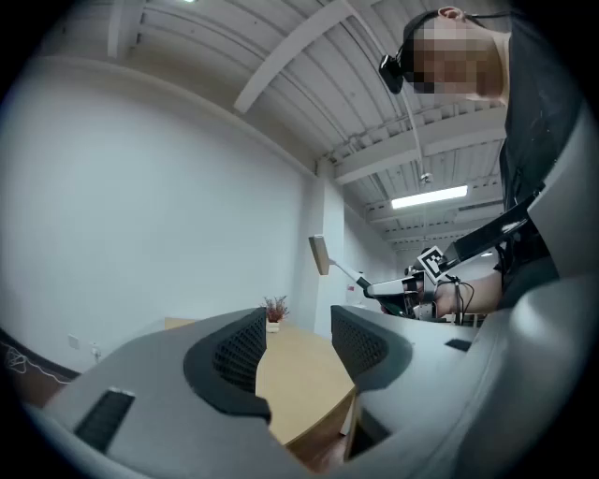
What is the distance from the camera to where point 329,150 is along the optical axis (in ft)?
6.825

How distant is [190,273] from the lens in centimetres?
90.8

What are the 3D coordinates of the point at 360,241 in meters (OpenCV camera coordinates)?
(1.486, 0.078, 3.296)

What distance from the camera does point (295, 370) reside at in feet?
1.709

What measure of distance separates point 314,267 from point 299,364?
3.754 feet

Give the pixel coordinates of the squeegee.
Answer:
(322, 254)

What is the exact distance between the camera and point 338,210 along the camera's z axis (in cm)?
213.0

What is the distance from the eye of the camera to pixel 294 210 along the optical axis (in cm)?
180.2

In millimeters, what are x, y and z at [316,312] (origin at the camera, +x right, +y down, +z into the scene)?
(187, 823, 1471)

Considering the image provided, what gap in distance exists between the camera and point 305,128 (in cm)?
173.3

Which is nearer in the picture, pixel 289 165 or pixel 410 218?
pixel 289 165

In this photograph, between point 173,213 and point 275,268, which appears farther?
point 275,268

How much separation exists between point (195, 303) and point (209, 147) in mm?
1376

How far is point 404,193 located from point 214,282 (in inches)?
157.37

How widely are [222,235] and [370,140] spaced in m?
2.423

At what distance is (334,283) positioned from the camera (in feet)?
5.816

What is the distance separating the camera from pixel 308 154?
2034 millimetres

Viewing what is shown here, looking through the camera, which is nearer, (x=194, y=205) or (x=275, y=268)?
(x=194, y=205)
